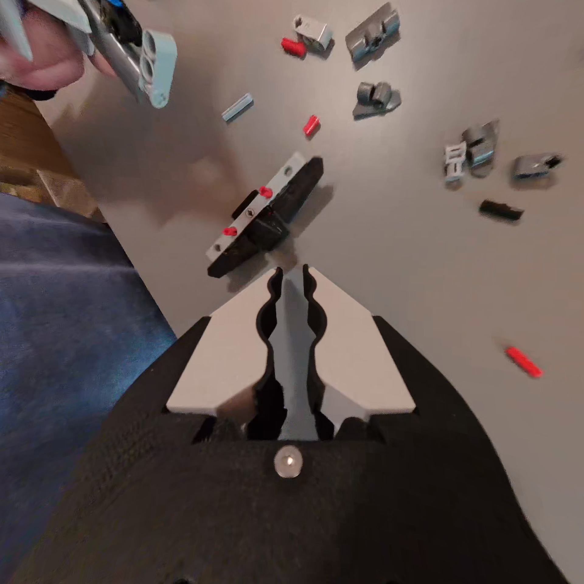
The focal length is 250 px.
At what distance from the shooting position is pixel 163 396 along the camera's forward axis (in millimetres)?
65

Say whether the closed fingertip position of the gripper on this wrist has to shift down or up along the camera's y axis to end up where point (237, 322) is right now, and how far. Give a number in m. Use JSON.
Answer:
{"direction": "down", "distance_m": 0.026}

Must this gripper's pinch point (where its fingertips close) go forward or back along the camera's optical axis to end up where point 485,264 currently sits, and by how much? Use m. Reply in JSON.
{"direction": "back", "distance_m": 0.031}

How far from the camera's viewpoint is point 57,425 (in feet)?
0.50

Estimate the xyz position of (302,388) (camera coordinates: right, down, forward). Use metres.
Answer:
(0.007, 0.066, 0.167)

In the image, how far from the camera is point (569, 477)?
11.6cm

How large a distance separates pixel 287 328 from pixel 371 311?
0.06m

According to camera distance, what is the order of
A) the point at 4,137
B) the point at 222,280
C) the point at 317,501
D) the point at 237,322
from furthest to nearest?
the point at 4,137 → the point at 222,280 → the point at 237,322 → the point at 317,501

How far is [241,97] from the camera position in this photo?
163 mm

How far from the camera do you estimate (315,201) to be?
15.1 centimetres

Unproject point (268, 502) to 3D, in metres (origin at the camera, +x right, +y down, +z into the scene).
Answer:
(-0.004, 0.038, 0.044)

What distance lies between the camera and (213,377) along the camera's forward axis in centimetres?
7.1

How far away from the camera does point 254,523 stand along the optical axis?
42 millimetres

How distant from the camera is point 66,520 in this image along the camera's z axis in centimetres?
4.5

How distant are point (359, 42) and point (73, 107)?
0.868ft

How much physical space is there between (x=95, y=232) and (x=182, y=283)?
112 millimetres

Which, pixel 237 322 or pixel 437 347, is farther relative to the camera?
pixel 437 347

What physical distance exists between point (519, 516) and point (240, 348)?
0.07 meters

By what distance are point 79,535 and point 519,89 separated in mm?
203

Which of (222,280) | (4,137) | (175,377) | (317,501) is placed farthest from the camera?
(4,137)

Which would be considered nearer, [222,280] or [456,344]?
[456,344]

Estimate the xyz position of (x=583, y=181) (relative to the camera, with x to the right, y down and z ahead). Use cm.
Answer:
(12.5, -4.7, 10.5)

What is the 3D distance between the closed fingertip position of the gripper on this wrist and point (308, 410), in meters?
0.10

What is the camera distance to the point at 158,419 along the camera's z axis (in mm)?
60

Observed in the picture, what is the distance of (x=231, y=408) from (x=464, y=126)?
158mm

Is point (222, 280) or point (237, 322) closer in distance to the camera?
point (237, 322)

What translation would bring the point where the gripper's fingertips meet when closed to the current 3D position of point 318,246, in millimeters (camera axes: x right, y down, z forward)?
(16, -14, 1)
